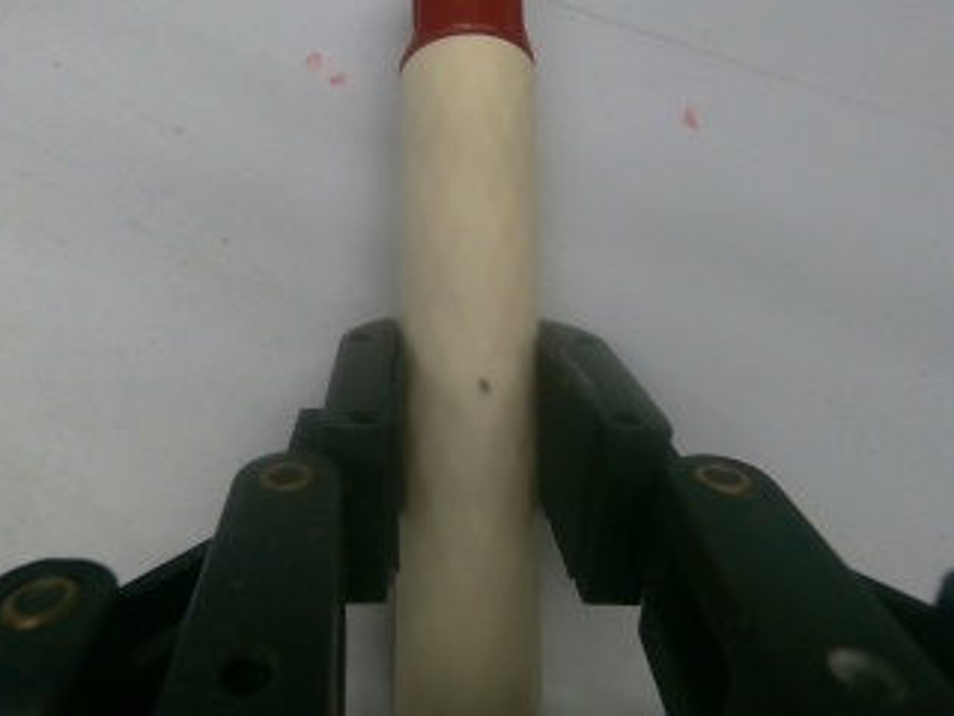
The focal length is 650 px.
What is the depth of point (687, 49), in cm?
13.4
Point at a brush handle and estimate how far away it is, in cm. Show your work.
Pixel: (466, 225)
Endpoints: (406, 358), (532, 358)
Size in the image = 532 - 406 = 126 px
True size ≈ 1.7 cm
Distance = focal length * true size / size in the image = 650 * 1.7 / 126 = 8.8 cm
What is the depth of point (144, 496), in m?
0.106
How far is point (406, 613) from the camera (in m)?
0.083
